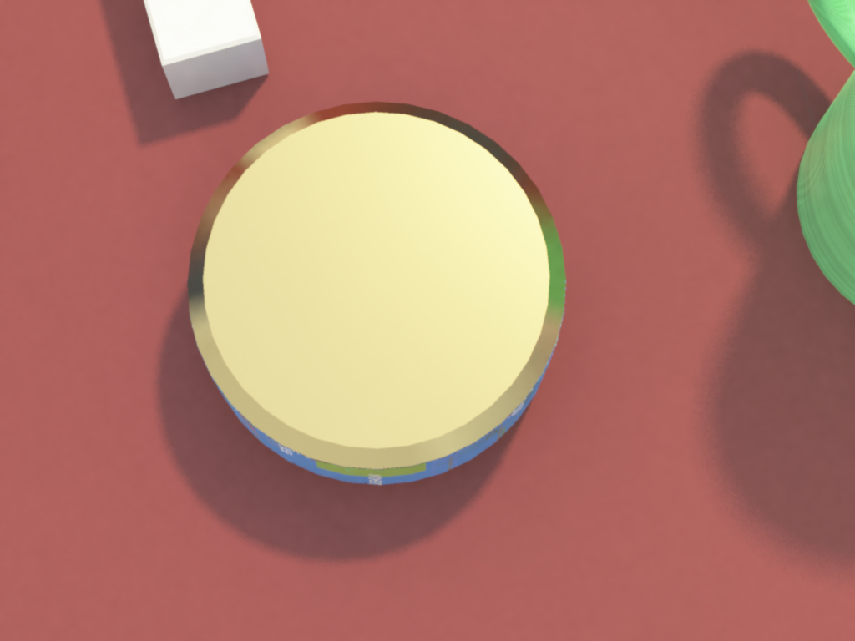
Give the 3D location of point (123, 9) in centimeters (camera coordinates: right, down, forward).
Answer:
(-7.6, -7.8, 45.0)

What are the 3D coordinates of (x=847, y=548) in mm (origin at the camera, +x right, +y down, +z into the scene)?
(99, 54, 422)

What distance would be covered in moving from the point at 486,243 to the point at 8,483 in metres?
0.127

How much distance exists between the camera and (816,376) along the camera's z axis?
43.0 centimetres

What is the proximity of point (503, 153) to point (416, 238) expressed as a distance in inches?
1.13

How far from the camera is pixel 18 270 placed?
43.5cm

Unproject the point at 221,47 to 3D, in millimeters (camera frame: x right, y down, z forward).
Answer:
(-48, -64, 421)

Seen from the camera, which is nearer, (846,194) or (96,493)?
(846,194)

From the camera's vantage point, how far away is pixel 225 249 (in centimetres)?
40.0

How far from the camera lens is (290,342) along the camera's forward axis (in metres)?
0.396

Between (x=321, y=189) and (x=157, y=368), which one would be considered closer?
(x=321, y=189)

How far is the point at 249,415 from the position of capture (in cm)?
39.5

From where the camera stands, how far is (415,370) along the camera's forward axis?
1.294ft

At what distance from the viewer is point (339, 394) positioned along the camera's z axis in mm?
393

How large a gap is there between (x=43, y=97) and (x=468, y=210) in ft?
0.382

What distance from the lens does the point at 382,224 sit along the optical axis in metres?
0.402

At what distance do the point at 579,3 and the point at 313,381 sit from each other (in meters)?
0.126

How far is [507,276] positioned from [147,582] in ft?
0.364

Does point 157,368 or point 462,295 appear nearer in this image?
point 462,295

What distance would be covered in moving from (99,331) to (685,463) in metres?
0.144

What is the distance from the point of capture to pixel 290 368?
394 millimetres
